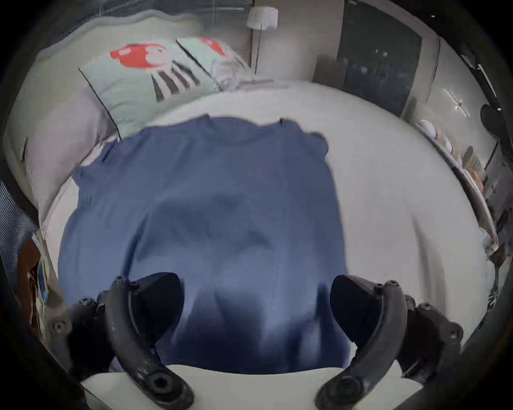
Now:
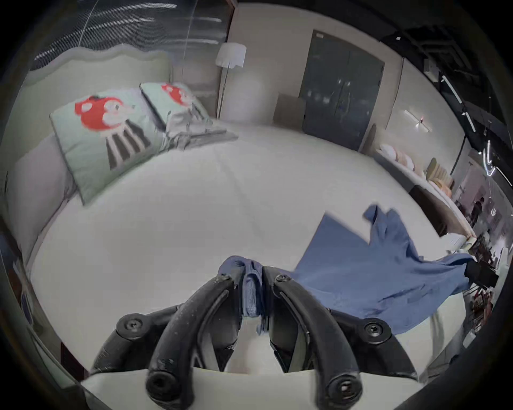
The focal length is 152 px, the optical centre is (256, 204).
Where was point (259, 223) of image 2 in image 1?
[342, 149]
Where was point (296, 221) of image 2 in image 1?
[373, 156]
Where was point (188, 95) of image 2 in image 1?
[228, 49]
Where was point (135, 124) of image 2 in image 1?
[182, 64]
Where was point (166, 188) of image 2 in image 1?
[228, 115]
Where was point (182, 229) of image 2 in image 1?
hidden
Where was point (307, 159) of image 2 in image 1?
[361, 112]
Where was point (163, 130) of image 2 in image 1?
[209, 76]
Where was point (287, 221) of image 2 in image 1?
[366, 153]
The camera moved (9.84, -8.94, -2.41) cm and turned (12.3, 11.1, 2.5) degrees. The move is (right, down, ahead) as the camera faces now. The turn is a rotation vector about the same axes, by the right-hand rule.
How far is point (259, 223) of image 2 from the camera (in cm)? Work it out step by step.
Same point in image 1: (342, 149)
Lens distortion: too large to triangulate
Estimated depth ≈ 30.7 cm
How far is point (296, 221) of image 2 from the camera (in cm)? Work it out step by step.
Same point in image 1: (373, 156)
Lens distortion: too large to triangulate
Estimated depth ≈ 32.7 cm
